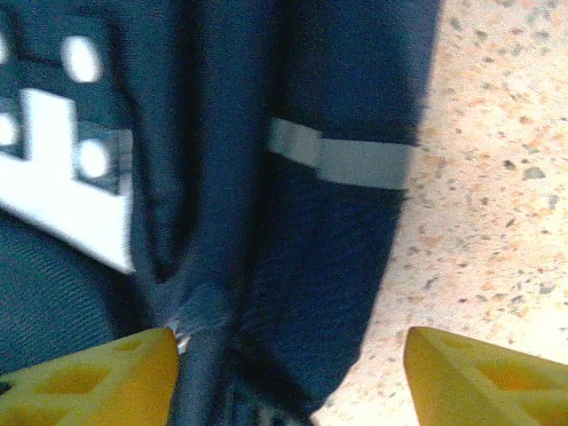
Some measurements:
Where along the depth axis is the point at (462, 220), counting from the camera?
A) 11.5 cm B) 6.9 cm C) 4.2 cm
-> A
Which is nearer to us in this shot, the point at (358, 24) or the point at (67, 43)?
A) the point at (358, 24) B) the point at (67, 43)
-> A
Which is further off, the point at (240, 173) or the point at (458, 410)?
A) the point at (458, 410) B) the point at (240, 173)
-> B
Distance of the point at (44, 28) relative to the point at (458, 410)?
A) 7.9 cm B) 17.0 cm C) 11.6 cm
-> B
